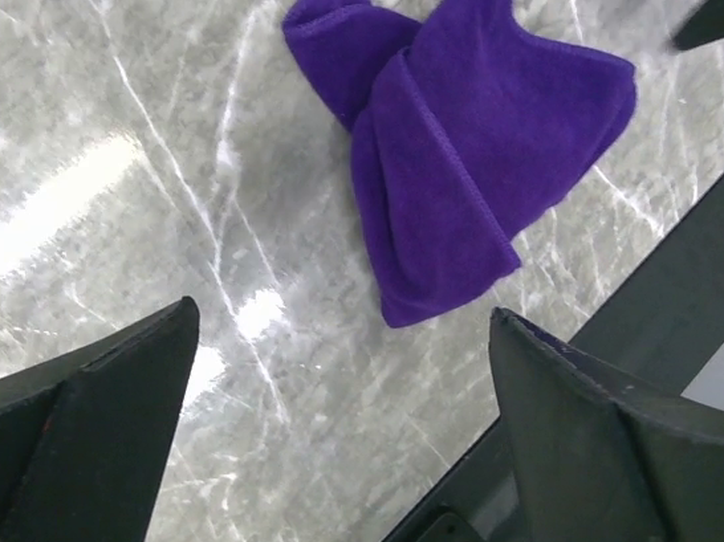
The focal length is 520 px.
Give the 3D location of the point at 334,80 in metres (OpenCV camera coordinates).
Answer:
(-0.016, -0.110, 0.296)

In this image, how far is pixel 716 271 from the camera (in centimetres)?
42.7

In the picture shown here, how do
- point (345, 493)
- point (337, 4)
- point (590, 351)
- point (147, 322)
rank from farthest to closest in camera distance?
point (590, 351), point (345, 493), point (337, 4), point (147, 322)

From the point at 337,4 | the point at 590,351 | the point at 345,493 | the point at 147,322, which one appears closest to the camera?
the point at 147,322

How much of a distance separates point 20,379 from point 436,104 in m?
0.229

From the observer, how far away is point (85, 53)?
260 millimetres

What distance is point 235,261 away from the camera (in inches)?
11.90

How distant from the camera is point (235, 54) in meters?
0.283

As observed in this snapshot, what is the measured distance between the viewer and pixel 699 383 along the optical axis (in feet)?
1.443

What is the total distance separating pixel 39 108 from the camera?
258 millimetres

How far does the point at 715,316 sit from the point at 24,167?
50.8 cm

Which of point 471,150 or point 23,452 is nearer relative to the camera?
point 23,452

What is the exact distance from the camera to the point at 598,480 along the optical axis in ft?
0.266

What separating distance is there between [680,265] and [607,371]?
381mm

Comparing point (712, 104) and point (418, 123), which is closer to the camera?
point (418, 123)

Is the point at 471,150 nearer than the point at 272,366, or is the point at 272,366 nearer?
the point at 471,150

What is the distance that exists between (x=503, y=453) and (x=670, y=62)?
0.318 meters

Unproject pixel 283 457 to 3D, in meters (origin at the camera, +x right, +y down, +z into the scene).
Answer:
(-0.050, 0.119, 0.333)

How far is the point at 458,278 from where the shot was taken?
0.301 m

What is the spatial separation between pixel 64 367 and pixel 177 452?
23.9 cm

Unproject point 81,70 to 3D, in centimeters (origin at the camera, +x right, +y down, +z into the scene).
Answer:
(-14.4, -10.3, 26.1)

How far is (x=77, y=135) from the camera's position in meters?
0.265

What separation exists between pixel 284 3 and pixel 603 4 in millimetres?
226
